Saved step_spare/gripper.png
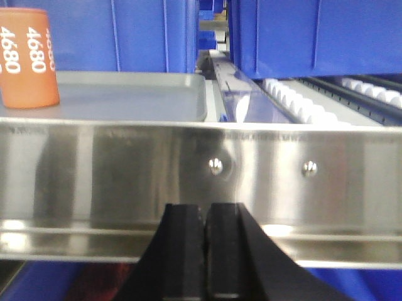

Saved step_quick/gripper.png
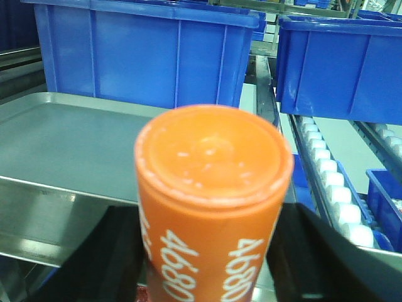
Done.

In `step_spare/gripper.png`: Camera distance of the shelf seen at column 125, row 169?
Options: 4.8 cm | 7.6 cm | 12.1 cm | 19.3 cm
19.3 cm
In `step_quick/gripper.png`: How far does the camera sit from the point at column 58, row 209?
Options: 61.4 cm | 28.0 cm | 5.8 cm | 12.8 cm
28.0 cm
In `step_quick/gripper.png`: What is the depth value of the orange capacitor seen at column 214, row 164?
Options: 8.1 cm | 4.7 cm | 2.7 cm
8.1 cm
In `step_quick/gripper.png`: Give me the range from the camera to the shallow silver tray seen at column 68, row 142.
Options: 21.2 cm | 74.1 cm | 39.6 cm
39.6 cm
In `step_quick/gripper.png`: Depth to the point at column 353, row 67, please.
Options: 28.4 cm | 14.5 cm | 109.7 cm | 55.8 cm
55.8 cm
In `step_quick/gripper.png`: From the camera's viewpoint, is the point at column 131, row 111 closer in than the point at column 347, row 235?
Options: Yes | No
No
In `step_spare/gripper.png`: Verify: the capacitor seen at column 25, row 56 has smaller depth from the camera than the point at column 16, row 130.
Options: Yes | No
No
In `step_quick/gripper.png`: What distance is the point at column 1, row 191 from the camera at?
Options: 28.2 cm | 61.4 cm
28.2 cm
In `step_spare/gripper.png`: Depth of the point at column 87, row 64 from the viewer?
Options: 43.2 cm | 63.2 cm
43.2 cm
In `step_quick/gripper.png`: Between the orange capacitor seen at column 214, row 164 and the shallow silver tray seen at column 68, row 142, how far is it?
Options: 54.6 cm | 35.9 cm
35.9 cm
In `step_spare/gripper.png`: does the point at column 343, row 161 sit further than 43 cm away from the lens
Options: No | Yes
No
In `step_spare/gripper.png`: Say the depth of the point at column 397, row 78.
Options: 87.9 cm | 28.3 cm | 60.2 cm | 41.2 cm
60.2 cm
